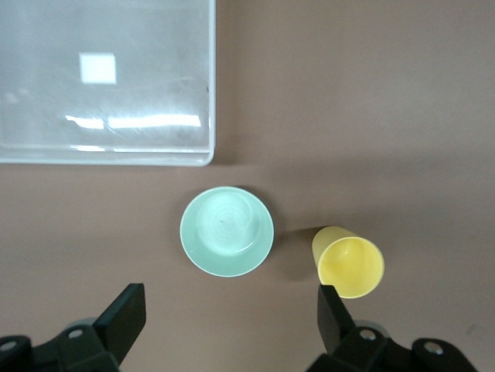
Query: To move the cup at pixel (x=349, y=263) to the centre of the picture, should it be slid left or right?
Result: Left
Query: If something struck the cup at pixel (x=349, y=263) on its right as seen in the photo, would the cup at pixel (x=349, y=263) move toward the edge or the middle of the frame?
Result: The middle
Query: Would it be wrong to say the part of the box at pixel (x=171, y=46) is in the right half of the picture?
Result: Yes
